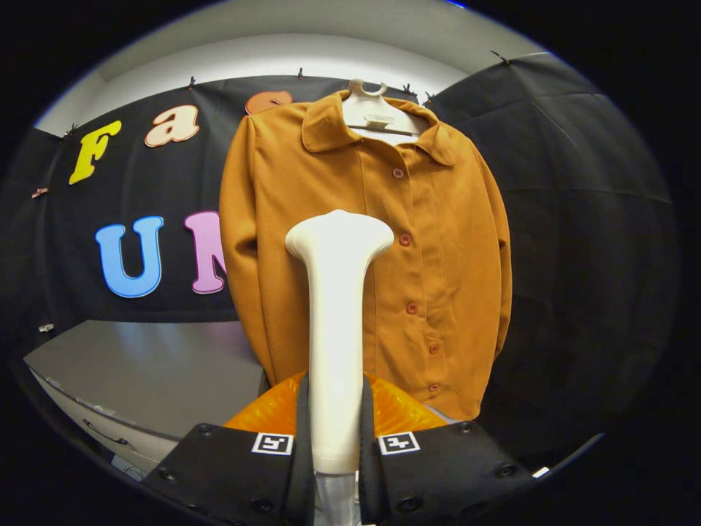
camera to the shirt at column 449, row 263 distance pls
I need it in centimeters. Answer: Around 32.1 cm
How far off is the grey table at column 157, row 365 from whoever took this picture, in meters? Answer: Around 0.222 m
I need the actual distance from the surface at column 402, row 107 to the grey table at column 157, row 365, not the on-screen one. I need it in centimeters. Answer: Around 61.3 cm
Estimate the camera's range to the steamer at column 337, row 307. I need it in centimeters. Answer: Around 13.4 cm
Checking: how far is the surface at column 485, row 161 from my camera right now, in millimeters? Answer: Around 765 mm
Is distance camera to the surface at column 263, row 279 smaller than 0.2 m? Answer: Nope
